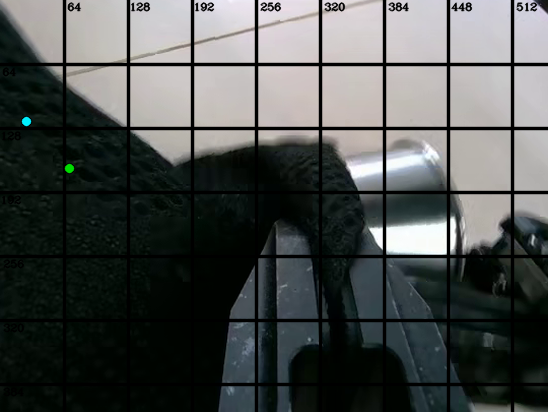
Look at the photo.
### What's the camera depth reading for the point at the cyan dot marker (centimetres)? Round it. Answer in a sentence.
From the lens, the point at the cyan dot marker is about 8 centimeters away.

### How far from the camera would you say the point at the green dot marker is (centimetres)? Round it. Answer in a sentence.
The scene depth at the point at the green dot marker is 8 centimeters.

